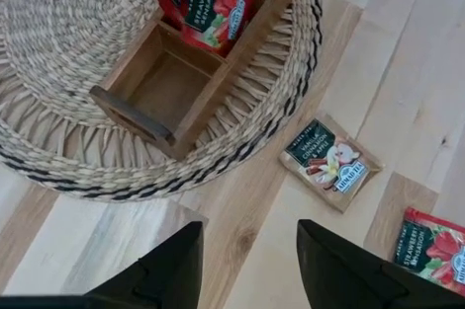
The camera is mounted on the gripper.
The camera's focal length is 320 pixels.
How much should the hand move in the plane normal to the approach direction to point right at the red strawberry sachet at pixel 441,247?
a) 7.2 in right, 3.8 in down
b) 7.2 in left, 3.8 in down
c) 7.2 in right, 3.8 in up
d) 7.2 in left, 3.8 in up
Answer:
a
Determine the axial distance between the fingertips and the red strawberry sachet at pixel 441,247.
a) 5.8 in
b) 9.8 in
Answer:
a
